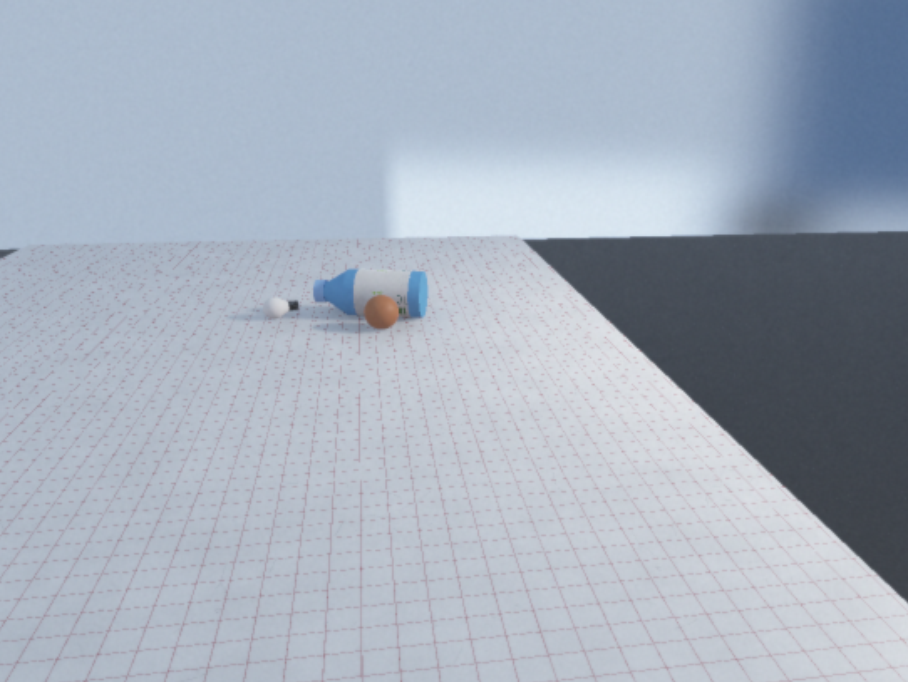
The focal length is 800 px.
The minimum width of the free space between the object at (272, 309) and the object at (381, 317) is 10.4 cm.
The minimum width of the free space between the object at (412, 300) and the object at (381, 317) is 0.9 cm.
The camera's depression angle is 18°.
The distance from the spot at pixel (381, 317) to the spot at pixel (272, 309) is 15.3 cm.
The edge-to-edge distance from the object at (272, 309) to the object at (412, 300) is 2.0 cm.
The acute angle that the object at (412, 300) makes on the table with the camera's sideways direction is 9°.
